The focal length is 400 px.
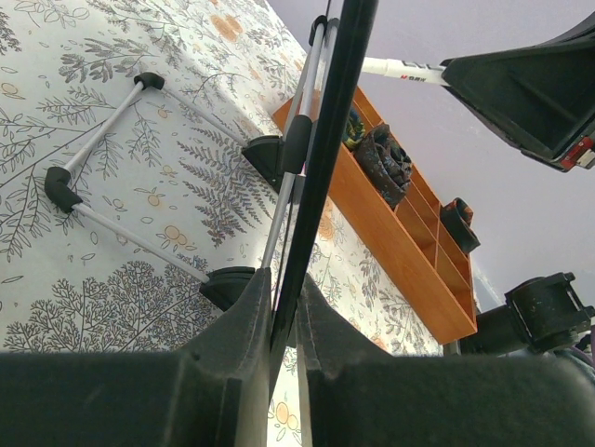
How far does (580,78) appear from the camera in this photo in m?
0.232

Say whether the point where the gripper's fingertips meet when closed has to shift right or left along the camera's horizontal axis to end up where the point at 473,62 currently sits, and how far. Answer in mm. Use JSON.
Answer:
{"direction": "right", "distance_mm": 109}

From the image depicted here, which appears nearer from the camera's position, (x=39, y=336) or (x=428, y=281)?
(x=39, y=336)

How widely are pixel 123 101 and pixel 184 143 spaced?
0.055m

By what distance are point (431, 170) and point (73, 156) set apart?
695 millimetres

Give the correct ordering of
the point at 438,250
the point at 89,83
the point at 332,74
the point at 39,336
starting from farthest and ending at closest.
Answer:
the point at 438,250, the point at 89,83, the point at 39,336, the point at 332,74

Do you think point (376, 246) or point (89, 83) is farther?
point (376, 246)

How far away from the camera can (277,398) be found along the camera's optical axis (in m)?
0.258

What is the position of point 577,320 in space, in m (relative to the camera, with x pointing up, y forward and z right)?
(-0.119, 0.489, 0.344)

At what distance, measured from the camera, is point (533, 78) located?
0.773 ft

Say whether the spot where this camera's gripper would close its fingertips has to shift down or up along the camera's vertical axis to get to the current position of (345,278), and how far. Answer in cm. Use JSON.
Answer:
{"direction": "down", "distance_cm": 3.6}

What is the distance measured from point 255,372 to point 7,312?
15.7cm

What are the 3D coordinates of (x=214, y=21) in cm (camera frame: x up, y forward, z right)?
(25.0, 49.5, -10.4)

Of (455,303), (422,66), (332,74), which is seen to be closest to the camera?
(332,74)

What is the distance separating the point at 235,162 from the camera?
37.0 cm

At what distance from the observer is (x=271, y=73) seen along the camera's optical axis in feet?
1.806

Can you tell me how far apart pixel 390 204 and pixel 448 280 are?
0.493 ft

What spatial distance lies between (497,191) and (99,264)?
76.0cm

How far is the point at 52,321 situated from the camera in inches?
7.21

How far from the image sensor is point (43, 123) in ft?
0.765

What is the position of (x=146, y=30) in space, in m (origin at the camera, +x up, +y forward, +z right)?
(0.180, 0.370, -0.141)

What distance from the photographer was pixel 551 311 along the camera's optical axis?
506 millimetres

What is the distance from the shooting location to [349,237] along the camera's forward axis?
46.4 cm

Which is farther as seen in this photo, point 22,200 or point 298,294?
point 22,200

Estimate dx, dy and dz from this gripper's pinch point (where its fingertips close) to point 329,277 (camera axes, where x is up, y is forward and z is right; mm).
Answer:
(-32, 242, 35)

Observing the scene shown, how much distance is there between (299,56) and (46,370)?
0.726m

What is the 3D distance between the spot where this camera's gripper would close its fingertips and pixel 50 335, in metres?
0.118
